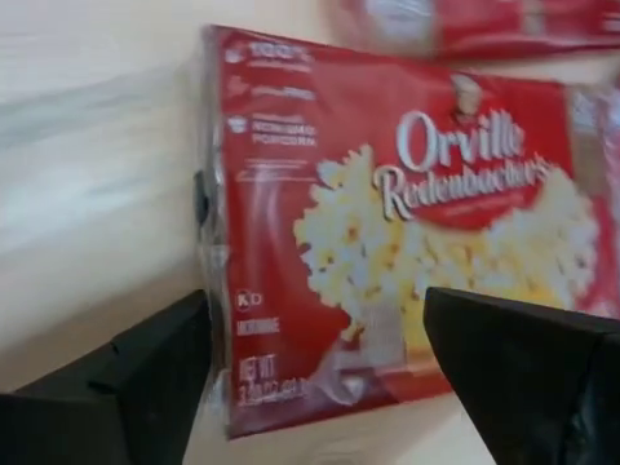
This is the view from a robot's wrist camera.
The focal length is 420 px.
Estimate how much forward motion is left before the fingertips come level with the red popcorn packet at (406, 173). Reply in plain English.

Moving straight along its axis, the tool tip reaches the level of the red popcorn packet at (406, 173) after 2.2 centimetres.

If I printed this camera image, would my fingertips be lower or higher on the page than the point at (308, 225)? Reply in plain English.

The fingertips are lower in the camera image.

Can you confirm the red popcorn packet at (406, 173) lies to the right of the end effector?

Yes.

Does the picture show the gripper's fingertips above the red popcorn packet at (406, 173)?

No.

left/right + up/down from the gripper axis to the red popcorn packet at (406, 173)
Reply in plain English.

The sideways and vertical offset from the gripper's axis to the red popcorn packet at (406, 173) is 2.6 centimetres right and 3.2 centimetres up.

